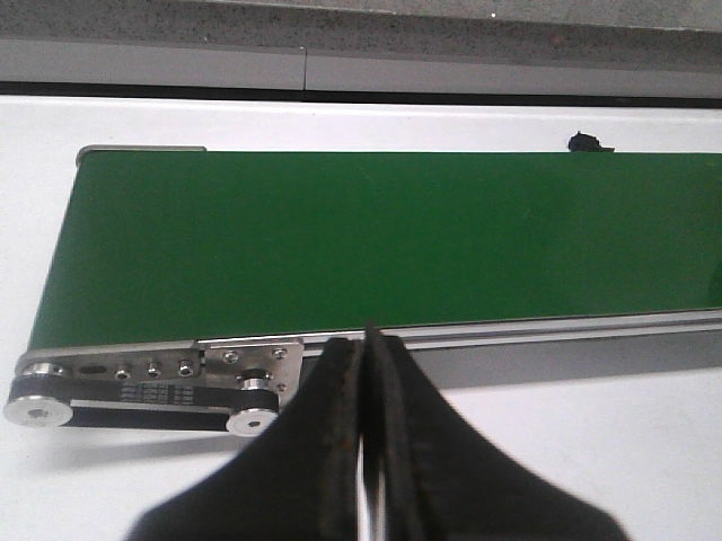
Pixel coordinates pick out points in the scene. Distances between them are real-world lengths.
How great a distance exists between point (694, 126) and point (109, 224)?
60.1cm

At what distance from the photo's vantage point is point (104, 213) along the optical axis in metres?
0.325

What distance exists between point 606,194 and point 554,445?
7.02 inches

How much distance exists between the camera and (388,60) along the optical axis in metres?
0.535

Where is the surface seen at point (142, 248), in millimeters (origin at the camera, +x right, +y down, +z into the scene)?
(-123, 2, 311)

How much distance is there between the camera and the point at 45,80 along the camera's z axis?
1.652 feet

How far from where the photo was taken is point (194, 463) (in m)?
0.303

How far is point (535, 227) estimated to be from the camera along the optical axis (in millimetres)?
363

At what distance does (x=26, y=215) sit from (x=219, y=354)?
0.752ft

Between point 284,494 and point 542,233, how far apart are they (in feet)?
1.063

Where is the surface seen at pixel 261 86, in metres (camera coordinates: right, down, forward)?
(-0.098, -0.155, 0.540)

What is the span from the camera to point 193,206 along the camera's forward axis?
338mm

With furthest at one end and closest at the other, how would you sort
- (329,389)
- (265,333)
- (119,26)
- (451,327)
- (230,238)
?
(119,26)
(230,238)
(451,327)
(265,333)
(329,389)

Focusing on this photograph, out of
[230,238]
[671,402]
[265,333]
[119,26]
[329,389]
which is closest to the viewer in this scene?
[329,389]

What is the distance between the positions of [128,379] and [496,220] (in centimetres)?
23.7

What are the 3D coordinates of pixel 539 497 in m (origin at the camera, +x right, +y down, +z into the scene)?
(0.020, 0.029, 0.063)

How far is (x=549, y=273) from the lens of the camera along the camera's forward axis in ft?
1.102

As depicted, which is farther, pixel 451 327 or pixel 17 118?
pixel 17 118

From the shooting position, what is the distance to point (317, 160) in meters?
0.383

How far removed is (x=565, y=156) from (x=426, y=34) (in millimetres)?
185

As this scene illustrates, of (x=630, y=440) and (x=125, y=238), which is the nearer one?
(x=125, y=238)

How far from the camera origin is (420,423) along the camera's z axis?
0.271ft

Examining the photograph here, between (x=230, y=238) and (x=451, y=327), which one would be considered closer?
(x=451, y=327)
